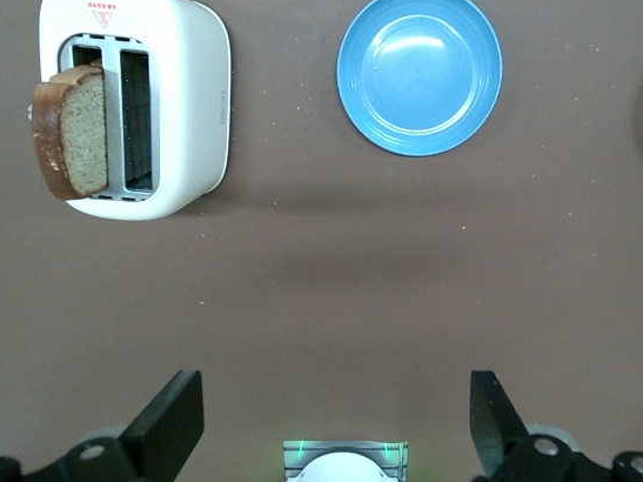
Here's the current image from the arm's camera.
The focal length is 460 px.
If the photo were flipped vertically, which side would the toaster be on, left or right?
Left.
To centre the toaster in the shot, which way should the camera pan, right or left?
Left.
